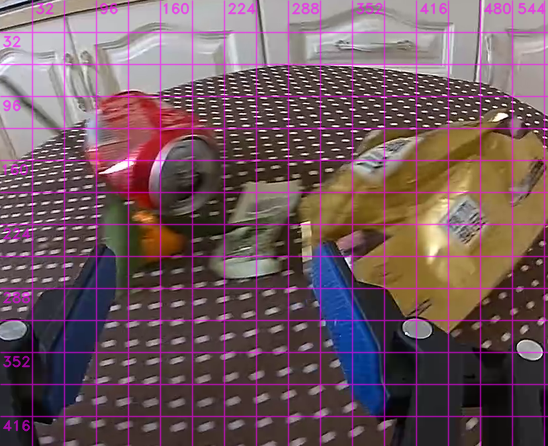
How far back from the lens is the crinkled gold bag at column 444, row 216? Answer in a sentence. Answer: The z-distance from the camera to the crinkled gold bag at column 444, row 216 is 18.0 centimetres.
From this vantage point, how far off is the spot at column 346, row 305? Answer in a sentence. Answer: The spot at column 346, row 305 lies at roughly 9.4 centimetres from the camera.
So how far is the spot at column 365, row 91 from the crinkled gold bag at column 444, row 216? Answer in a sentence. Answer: The spot at column 365, row 91 and the crinkled gold bag at column 444, row 216 are 21.8 centimetres apart.
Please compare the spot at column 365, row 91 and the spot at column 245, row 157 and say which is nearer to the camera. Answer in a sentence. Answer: Between the spot at column 365, row 91 and the spot at column 245, row 157, the one more in the foreground is the spot at column 245, row 157.
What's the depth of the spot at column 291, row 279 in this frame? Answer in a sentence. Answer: The distance between the lens and the spot at column 291, row 279 is 20.8 centimetres.
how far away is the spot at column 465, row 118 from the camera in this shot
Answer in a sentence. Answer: From the lens, the spot at column 465, row 118 is about 30.9 centimetres away.
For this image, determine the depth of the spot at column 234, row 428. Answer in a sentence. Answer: The spot at column 234, row 428 appears at a camera distance of 15.0 centimetres.
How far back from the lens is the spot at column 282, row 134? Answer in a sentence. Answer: Seen from the camera, the spot at column 282, row 134 lies at a depth of 31.7 centimetres.
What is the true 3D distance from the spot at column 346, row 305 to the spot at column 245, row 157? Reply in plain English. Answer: Straight-line distance, the spot at column 346, row 305 to the spot at column 245, row 157: 21.5 centimetres.
